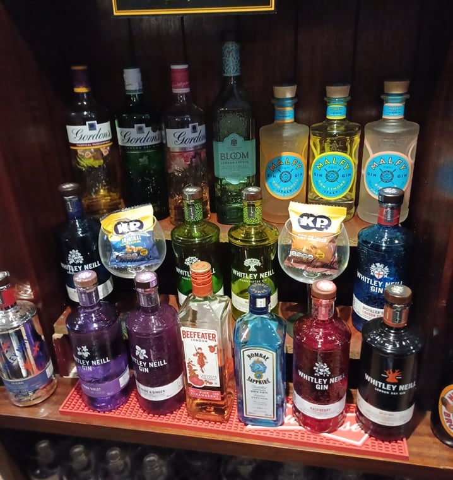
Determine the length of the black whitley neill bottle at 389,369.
22.6 centimetres end to end.

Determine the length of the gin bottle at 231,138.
30.0 centimetres end to end.

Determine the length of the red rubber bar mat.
54.1 centimetres end to end.

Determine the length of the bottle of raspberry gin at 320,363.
22.5 centimetres end to end.

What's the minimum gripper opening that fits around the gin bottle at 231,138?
About 6.7 centimetres, judging by the image.

